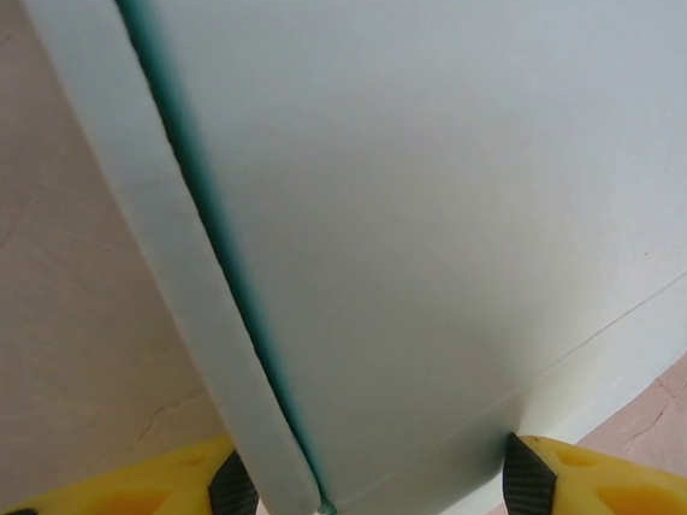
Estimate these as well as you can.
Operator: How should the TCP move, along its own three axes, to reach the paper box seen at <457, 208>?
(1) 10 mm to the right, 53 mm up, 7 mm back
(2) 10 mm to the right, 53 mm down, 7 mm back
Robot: 1
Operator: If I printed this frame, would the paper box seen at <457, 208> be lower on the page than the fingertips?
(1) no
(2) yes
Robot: 1
